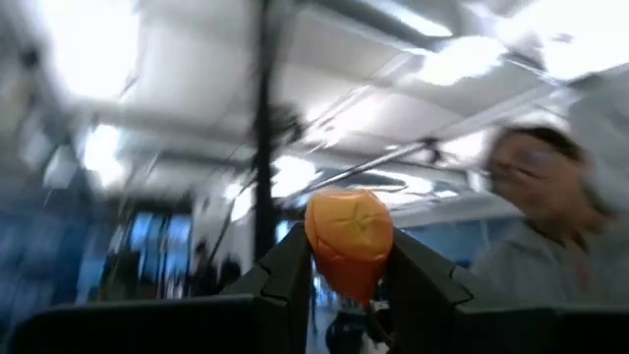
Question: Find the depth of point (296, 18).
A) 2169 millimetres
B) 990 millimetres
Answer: A)

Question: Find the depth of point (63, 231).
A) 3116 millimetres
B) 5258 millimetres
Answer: A)

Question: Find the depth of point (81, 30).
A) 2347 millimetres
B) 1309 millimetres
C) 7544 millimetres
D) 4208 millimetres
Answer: A)

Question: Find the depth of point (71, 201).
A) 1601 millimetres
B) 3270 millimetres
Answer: B)

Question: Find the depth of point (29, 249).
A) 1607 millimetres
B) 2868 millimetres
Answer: B)

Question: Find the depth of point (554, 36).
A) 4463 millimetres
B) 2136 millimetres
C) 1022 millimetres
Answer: B)

